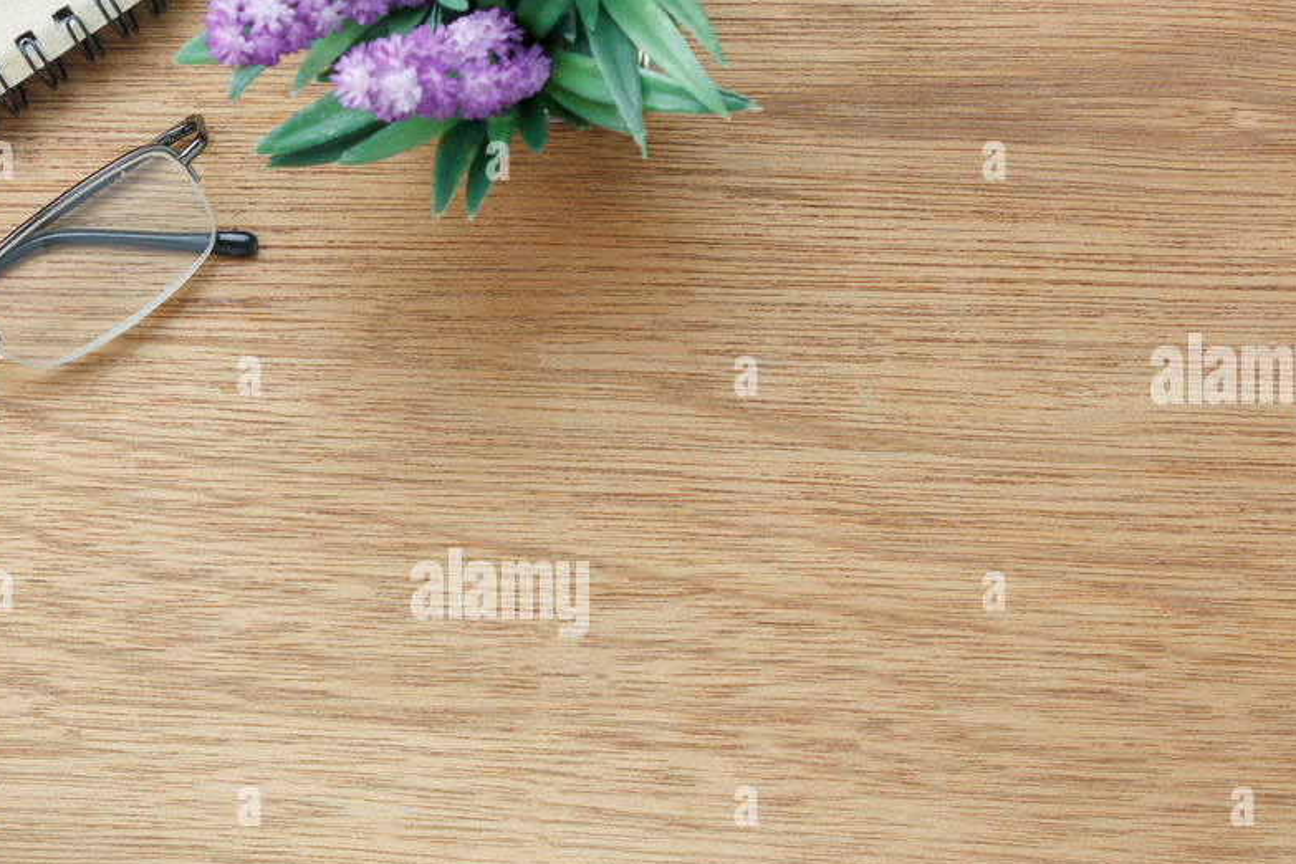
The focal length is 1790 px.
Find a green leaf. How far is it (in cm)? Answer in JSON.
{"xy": [651, 88], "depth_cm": 32.4}
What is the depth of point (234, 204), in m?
0.355
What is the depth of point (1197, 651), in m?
0.357
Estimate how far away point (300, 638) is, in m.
0.355
